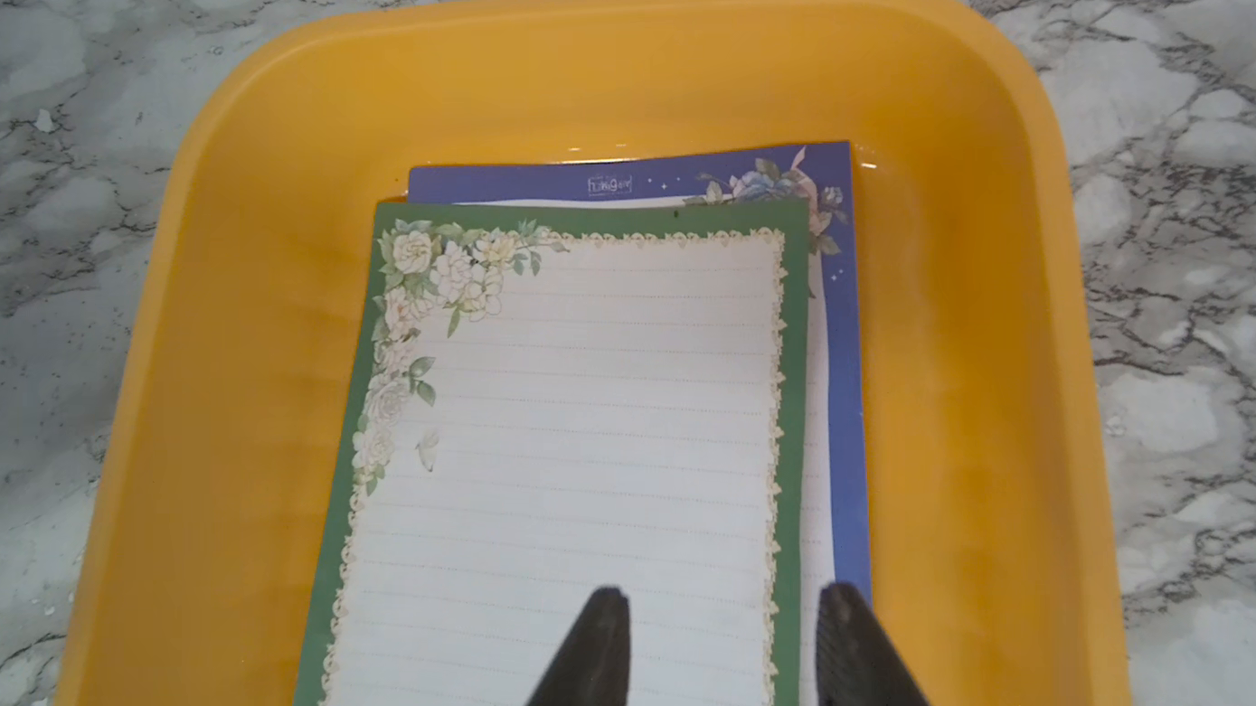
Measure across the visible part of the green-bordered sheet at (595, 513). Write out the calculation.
Real span ≈ 16.6 cm
Edge pixels: (327, 508), (799, 517)
Span in pixels = √((799 − 327)² + (517 − 508)²) = 472 px
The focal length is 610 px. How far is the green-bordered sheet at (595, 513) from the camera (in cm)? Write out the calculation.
Depth = focal length × real span / span in pixels = 610 × 16.6 / 472 = 21.5 cm
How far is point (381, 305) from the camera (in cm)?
22.9
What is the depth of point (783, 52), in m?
0.18
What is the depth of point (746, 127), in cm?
21.3
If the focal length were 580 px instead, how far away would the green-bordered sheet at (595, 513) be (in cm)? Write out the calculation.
Depth = focal length × real span / span in pixels = 580 × 16.6 / 472 = 20.4 cm
